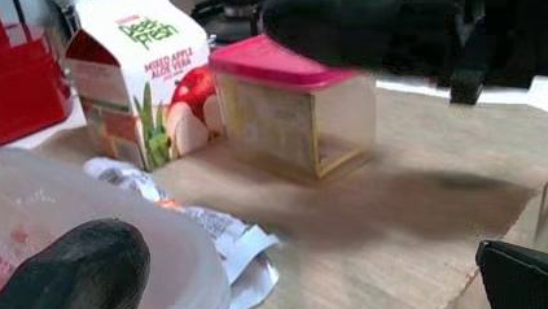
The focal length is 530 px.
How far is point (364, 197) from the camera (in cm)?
27.6
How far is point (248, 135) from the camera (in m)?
0.318
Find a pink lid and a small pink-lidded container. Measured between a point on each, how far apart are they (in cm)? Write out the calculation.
Pink lid: at (255, 59), depth: about 28.9 cm
Small pink-lidded container: at (299, 116), depth: about 27.4 cm
Difference in the image plane: about 4.1 cm
Depth difference = 28.9 - 27.4 = 1.5 cm
Distance = sqrt(difference in the image plane^2 + depth difference^2) = sqrt(4.1^2 + 1.5^2) = 4.4 cm
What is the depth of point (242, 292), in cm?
21.1
